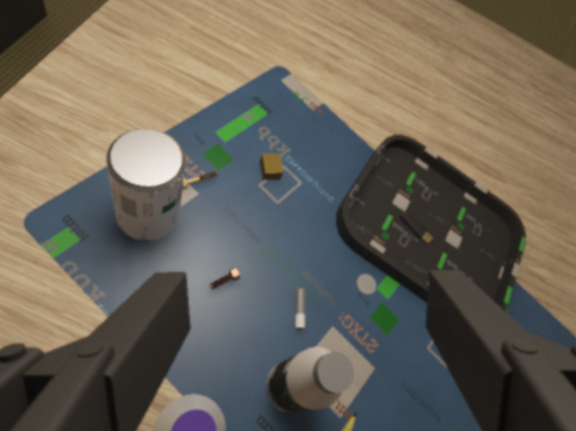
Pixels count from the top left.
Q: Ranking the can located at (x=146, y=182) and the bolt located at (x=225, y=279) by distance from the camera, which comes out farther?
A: The bolt
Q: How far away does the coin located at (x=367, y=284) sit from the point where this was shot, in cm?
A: 52 cm
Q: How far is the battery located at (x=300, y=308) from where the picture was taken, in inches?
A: 19 in
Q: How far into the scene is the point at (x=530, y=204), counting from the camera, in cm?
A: 66 cm
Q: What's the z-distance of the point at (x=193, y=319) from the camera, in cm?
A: 45 cm
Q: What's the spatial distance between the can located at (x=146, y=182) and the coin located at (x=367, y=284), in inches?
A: 11 in
